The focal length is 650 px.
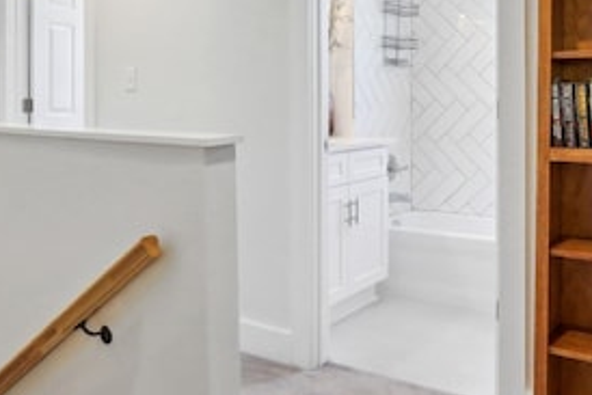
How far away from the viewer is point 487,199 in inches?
191

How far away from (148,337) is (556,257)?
133 cm

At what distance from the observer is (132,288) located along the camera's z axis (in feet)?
6.88

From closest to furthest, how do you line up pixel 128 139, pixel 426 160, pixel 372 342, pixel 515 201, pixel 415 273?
pixel 128 139
pixel 515 201
pixel 372 342
pixel 415 273
pixel 426 160

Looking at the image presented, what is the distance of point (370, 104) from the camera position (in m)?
4.57

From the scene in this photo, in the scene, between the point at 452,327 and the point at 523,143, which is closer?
the point at 523,143

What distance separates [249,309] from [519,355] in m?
1.27

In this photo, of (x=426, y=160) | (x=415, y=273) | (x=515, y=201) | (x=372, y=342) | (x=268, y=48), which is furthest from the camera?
(x=426, y=160)

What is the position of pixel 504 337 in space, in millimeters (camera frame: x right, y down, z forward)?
(755, 494, 2493)

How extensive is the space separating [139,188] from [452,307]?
2.55 metres

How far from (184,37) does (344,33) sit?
4.49ft

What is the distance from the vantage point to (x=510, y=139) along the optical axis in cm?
237

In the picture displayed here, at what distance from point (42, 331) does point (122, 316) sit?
39 centimetres

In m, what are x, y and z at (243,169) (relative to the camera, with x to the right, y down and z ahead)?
(-0.26, -0.14, 3.13)

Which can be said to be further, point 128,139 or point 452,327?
point 452,327

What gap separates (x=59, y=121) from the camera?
4.53 meters

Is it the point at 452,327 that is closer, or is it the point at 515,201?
the point at 515,201

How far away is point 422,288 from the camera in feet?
13.7

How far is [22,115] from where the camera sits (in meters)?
4.34

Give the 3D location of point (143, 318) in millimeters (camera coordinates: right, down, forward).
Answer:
(-471, 361, 2083)

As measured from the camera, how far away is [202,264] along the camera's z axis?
1885mm

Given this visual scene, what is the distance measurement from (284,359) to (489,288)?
4.83ft

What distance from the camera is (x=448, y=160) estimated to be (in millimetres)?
4974
